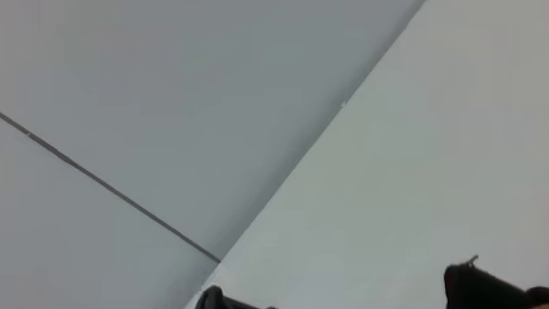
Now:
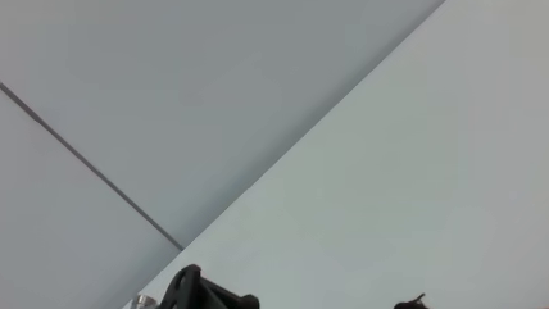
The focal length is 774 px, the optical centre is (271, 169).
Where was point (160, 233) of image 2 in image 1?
[195, 249]
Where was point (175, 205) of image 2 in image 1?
[205, 220]
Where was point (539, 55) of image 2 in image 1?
[537, 25]
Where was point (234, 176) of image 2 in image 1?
[258, 183]
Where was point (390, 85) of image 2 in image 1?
[398, 74]
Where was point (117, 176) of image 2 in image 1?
[146, 199]
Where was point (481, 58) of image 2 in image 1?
[482, 35]
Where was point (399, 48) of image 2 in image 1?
[402, 36]
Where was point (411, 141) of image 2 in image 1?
[423, 127]
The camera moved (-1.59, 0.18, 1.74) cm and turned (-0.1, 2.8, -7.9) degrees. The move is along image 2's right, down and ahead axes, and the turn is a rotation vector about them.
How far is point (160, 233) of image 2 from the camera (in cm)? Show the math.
Same point in image 1: (195, 249)
Lens distortion: small
Without the rotation = (195, 249) rotated by (0.1, -2.8, 7.9) degrees = (146, 234)
Disparity in x = 146 − 160 = -14 px
Pixels from centre = 146 − 271 = -125 px
Depth = (focal length × move right − pixels from centre × move ahead) ÷ disparity = (774 × (-1.59) − (-125) × 1.74) ÷ (-14) = (-1230.66 − (-217.5)) ÷ (-14) = -1013.16 ÷ (-14) = 72.4 cm
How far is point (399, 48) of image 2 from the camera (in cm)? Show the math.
Same point in image 1: (402, 36)
Lens distortion: small
Without the rotation = (402, 36) rotated by (0.1, -2.8, 7.9) degrees = (380, 52)
Disparity in x = 380 − 399 = -19 px
Pixels from centre = 380 − 271 = 109 px
Depth = (focal length × move right − pixels from centre × move ahead) ÷ disparity = (774 × (-1.59) − 109 × 1.74) ÷ (-19) = (-1230.66 − 189.66) ÷ (-19) = -1420.32 ÷ (-19) = 74.8 cm
